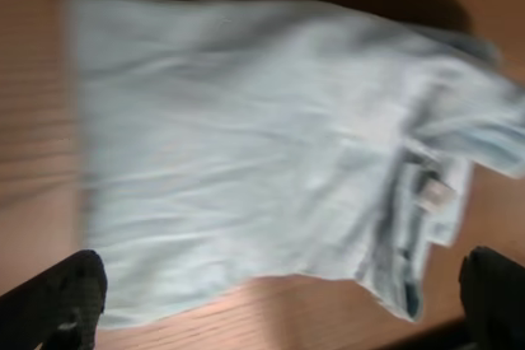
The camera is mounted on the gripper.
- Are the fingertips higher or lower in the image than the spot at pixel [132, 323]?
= higher
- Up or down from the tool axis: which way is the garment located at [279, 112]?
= down
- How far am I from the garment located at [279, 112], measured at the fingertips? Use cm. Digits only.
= 13.6
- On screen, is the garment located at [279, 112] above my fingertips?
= yes
